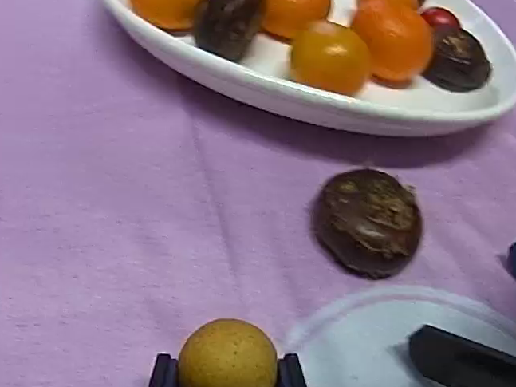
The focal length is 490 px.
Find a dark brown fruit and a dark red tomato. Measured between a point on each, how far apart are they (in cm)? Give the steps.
Dark brown fruit: at (367, 219), depth: about 16.1 cm
Dark red tomato: at (438, 17), depth: about 26.0 cm
Difference across the image: about 15.8 cm
Depth difference = 26.0 - 16.1 = 9.9 cm
Distance = sqrt(difference across the image^2 + depth difference^2) = sqrt(15.8^2 + 9.9^2) = 18.6 cm
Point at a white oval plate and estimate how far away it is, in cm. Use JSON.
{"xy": [309, 104], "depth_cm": 17.7}
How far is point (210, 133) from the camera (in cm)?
20.1
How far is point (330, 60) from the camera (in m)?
0.19
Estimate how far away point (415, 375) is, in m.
0.15
